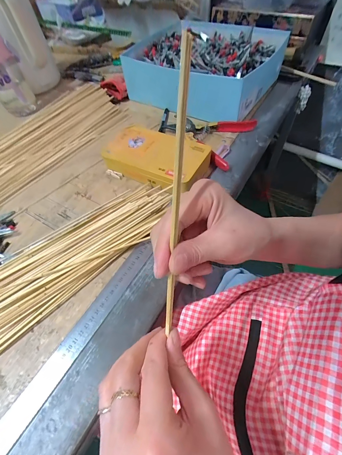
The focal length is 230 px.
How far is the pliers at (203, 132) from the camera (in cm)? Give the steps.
Opposite edges: (160, 124), (229, 167)
Actual span across the view ~ 17.1 cm
Span in pixels = sqrt((229 - 160)**2 + (167 - 124)**2) = 81 px
Distance = focal length * actual span / span in pixels = 230 * 17.1 / 81 = 48.6 cm
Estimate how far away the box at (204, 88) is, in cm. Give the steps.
Opposite edges: (120, 60), (278, 77)
Actual span across the view ~ 39.6 cm
Span in pixels = sqrt((278 - 120)**2 + (77 - 60)**2) = 159 px
Distance = focal length * actual span / span in pixels = 230 * 39.6 / 159 = 57.3 cm
